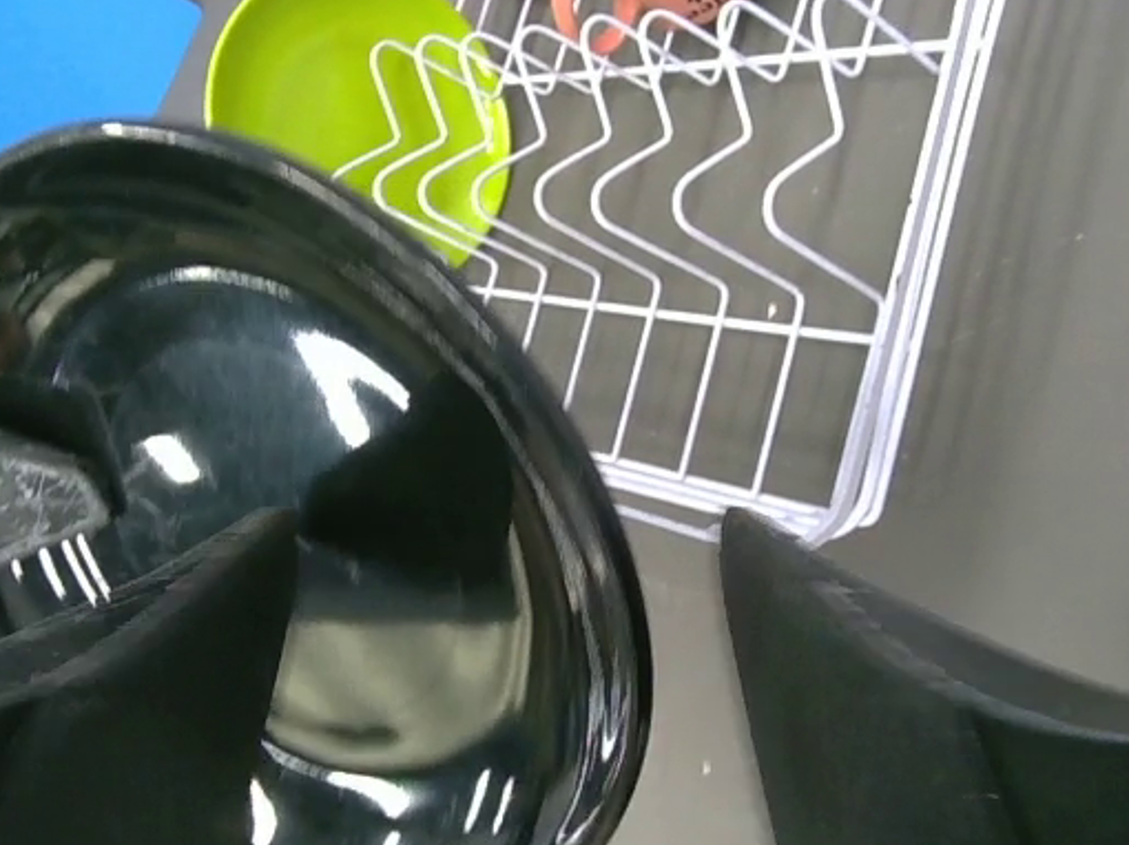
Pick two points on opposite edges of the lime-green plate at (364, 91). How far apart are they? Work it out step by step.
Real span ≈ 14.0 cm
Edge pixels: (236, 9), (506, 161)
Span in the image = √((506 − 236)² + (161 − 9)²) = 310 px
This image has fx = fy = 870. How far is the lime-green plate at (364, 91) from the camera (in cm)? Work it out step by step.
Distance = focal length × real span / span in the image = 870 × 14.0 / 310 = 39.3 cm
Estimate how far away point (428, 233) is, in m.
0.41
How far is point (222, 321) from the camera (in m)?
0.14
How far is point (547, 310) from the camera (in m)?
0.41
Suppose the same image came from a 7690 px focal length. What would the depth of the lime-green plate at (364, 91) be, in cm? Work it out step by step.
Distance = focal length × real span / span in the image = 7690 × 14.0 / 310 = 347.3 cm
